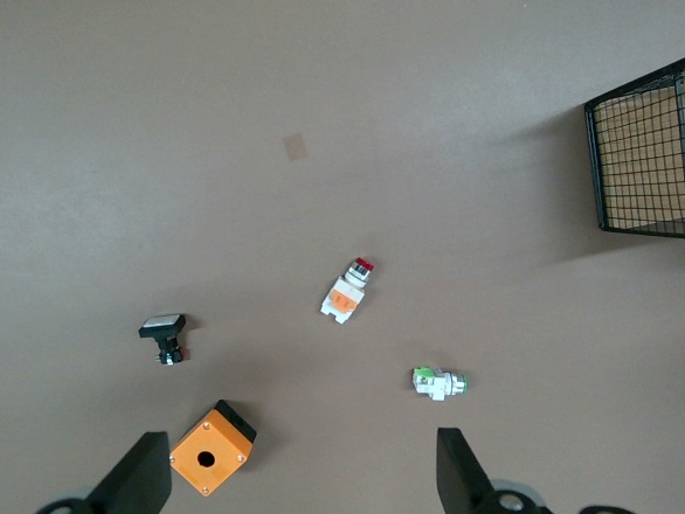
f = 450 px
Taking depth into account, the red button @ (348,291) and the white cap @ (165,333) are 0.238 m apart.
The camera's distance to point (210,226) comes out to 0.577 m.
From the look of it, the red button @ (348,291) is 0.558 m from the camera.
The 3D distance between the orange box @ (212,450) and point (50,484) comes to 0.282 m.
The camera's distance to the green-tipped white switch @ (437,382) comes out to 0.563 m.
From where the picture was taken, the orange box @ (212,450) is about 0.547 m away.
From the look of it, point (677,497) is 0.613 m from the camera.
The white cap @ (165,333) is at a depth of 0.564 m.
